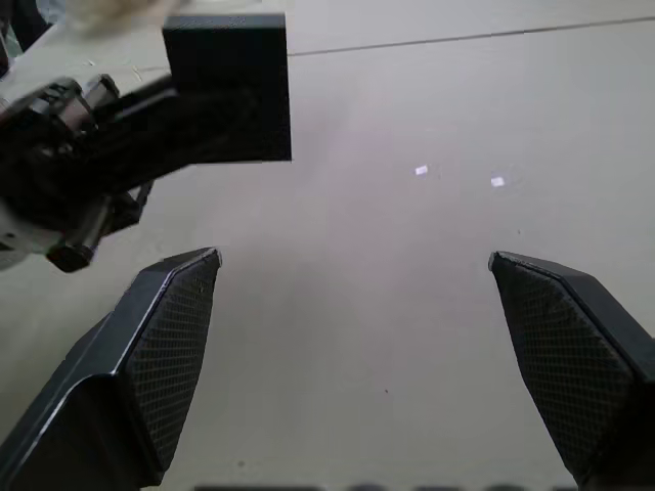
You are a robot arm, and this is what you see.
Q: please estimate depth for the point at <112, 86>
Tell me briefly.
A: Looks like 16.3 centimetres.
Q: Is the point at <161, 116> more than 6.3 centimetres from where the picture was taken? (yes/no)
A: yes
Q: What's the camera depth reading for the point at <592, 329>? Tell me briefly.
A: I'd estimate 6.6 centimetres.
